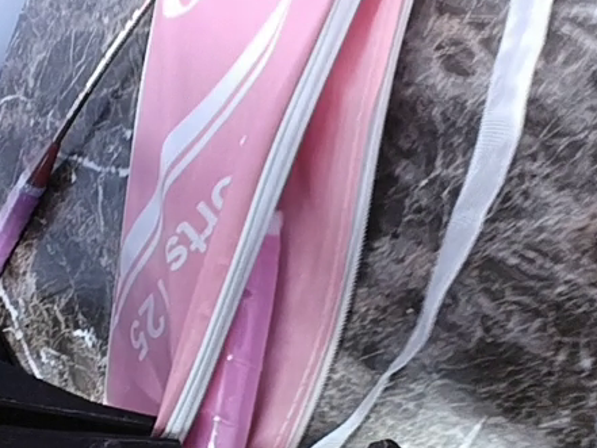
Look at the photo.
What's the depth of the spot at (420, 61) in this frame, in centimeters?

17.0

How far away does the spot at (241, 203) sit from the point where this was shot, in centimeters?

15.8

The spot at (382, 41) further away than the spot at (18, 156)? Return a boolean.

False

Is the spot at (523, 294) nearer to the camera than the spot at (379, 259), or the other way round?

spot at (523, 294)

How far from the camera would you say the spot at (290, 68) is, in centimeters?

15.8

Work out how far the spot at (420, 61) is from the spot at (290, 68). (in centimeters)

5.3

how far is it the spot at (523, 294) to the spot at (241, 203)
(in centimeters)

10.0

